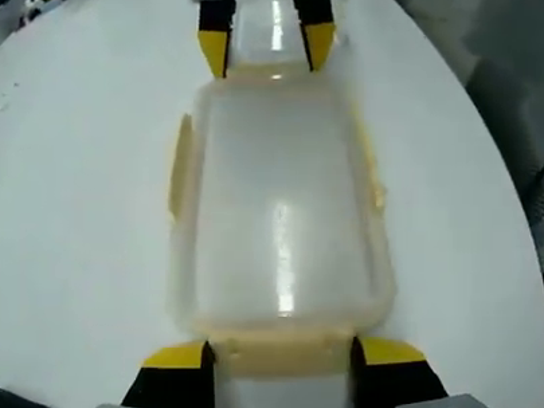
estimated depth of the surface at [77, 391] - 0.111 m
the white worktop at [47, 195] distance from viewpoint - 0.177 m
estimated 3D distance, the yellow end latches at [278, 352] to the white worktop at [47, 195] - 0.207 m
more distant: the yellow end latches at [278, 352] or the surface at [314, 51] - the surface at [314, 51]
